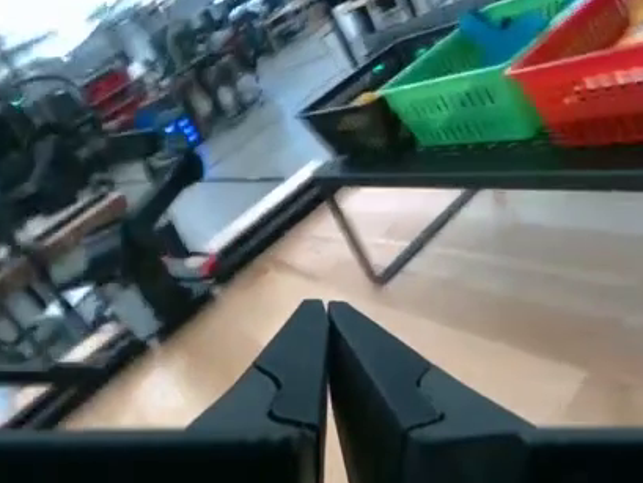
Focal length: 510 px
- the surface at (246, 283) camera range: 0.68 m
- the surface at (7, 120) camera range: 0.48 m
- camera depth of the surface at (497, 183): 0.32 m
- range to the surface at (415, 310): 0.47 m
